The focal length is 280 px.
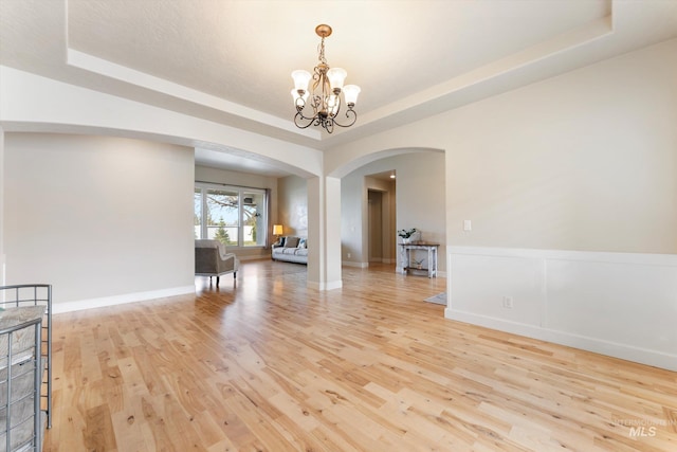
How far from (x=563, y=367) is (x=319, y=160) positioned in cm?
436

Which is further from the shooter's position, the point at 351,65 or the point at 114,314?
the point at 114,314

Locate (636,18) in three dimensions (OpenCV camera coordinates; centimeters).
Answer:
(214, -149, 200)

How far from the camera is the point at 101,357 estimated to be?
8.30ft

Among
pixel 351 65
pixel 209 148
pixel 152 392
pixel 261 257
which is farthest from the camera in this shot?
pixel 261 257

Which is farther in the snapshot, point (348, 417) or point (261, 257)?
point (261, 257)

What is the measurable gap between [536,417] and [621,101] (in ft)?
8.78

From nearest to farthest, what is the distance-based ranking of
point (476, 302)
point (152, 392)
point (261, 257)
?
point (152, 392)
point (476, 302)
point (261, 257)

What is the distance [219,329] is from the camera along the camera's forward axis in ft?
10.5

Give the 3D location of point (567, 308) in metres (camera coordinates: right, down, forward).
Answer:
(2.21, 0.79, 2.68)

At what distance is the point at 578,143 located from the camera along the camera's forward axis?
2.62m

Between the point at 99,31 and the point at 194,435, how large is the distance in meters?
3.03

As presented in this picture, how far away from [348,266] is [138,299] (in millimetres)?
5370

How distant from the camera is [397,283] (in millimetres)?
5867

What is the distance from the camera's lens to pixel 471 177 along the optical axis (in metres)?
3.30

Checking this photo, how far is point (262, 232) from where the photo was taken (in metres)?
10.8

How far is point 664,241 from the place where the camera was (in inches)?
88.7

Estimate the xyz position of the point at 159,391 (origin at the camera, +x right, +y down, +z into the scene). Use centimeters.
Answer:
(-128, 118, 199)

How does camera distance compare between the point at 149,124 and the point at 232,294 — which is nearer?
the point at 149,124

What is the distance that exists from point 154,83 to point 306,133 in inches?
80.6

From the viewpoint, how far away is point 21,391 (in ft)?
3.89

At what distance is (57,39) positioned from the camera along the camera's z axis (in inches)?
85.2

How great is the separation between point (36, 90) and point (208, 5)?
2.00 meters
